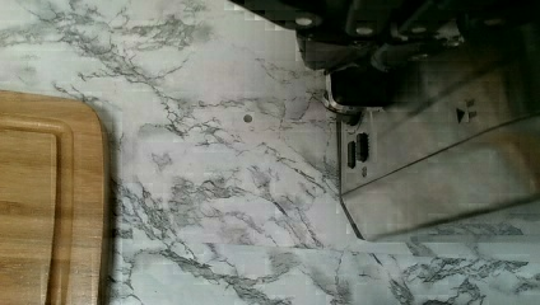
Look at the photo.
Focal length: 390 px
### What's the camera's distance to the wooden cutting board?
The wooden cutting board sits about 220 mm away.

